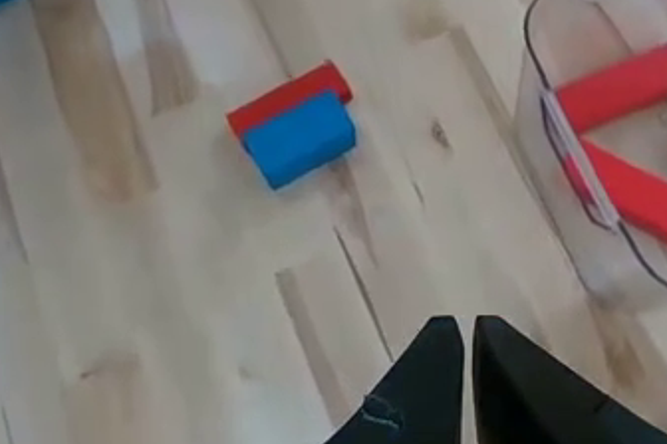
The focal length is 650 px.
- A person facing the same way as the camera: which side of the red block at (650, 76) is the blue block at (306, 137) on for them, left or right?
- Left
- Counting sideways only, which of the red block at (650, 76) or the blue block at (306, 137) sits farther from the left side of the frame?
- The red block
